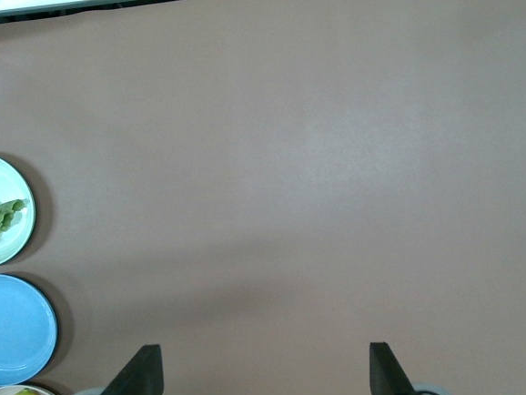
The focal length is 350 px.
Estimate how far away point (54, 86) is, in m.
0.60
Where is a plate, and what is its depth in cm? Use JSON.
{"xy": [26, 319], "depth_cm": 62.0}
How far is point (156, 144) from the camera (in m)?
0.61
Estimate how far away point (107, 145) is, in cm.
60.6
